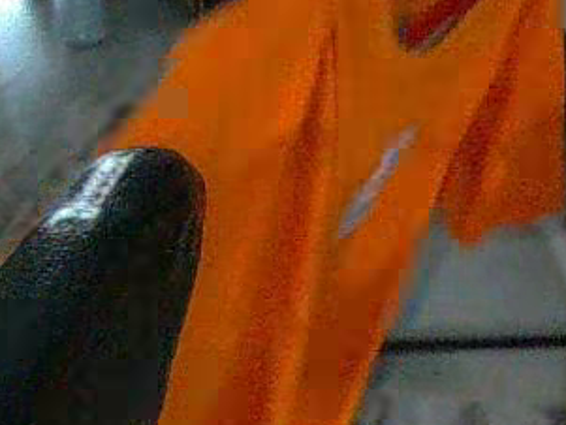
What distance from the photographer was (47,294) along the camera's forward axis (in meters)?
0.071

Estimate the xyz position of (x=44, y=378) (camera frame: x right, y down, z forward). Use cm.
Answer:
(-1.9, 1.3, 6.5)

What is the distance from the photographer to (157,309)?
0.088 metres

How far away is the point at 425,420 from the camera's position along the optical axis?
2.911ft

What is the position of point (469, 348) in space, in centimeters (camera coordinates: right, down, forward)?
(23.1, 17.0, 93.9)

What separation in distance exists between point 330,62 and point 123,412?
5.71 inches

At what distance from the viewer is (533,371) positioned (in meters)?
0.936

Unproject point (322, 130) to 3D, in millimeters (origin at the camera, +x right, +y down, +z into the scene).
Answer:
(11, -23, 212)

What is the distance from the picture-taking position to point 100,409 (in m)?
0.075

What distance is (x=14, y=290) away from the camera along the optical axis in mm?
72

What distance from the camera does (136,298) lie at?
81 mm

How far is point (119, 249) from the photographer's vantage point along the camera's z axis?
0.078m

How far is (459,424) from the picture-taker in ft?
2.903
